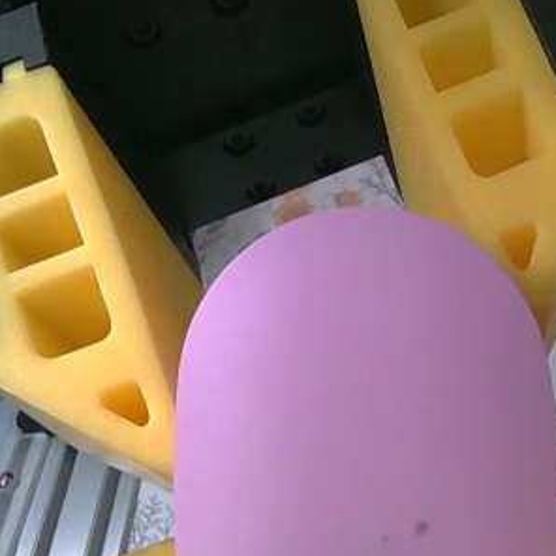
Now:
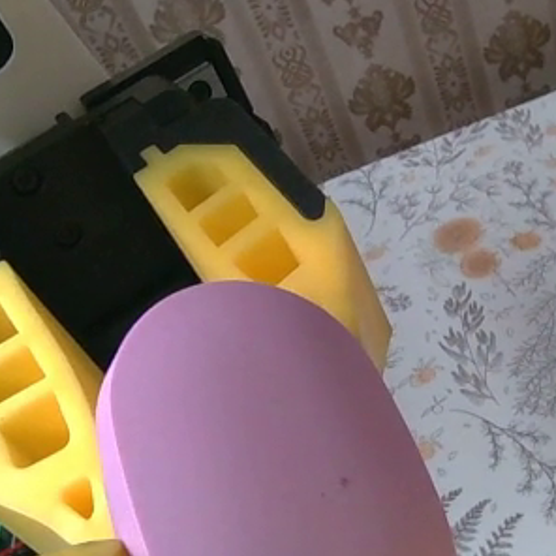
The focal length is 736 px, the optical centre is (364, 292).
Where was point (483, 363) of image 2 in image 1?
out of view
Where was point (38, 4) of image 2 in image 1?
out of view
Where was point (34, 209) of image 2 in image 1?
moved
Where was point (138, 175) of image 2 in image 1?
moved
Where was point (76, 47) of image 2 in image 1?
out of view
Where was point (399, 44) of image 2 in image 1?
out of view
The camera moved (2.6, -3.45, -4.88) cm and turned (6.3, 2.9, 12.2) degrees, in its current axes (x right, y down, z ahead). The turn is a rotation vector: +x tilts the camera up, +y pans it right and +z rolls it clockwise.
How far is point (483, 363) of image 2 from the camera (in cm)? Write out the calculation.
In image 1: out of view, so can't triangulate
Depth ≈ 47.5 cm
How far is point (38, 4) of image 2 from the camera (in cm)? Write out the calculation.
In image 1: out of view, so can't triangulate
Depth ≈ 15.4 cm
